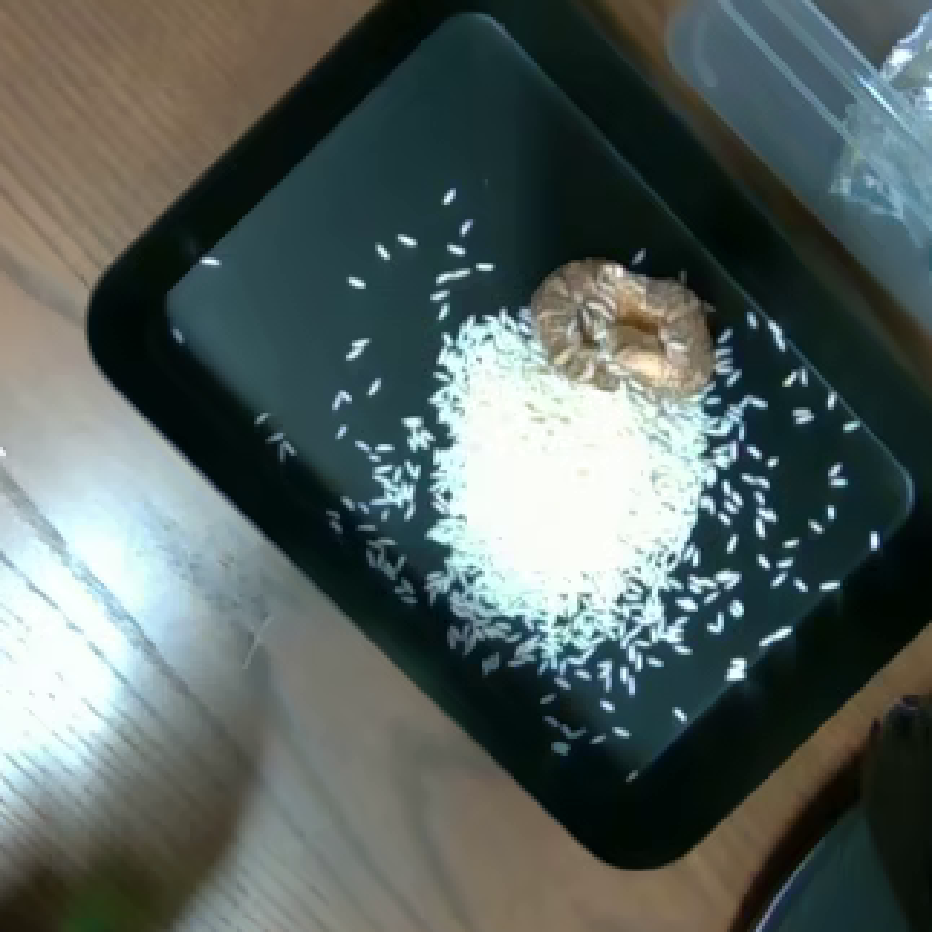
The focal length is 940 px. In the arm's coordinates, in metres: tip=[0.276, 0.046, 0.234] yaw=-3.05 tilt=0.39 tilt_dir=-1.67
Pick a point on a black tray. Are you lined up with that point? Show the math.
Black tray: pixel (474, 99)
Spot straight below the gripper: (372, 468)
Gap right in the image ≈ 0.035 m
Gap up in the image ≈ 0.129 m
Image right, in the arm's axes = (cos(yaw), sin(yaw)) = (cos(-3.05), sin(-3.05)) = (-0.996, -0.091)
Image up, in the arm's axes = (-sin(yaw), cos(yaw)) = (0.091, -0.996)
Move = gap right · image right + gap up · image up = 0.035 · (-0.996, -0.091) + 0.129 · (0.091, -0.996) = (-0.023, -0.132) m
New position = tip + move = (0.276, 0.046) + (-0.023, -0.132) = (0.253, -0.086) m
Length of the move = √((-0.023)² + (-0.132)²) = 0.134 m
Lined up (within 0.02 m)? 0.134 ≥ 0.02, so no
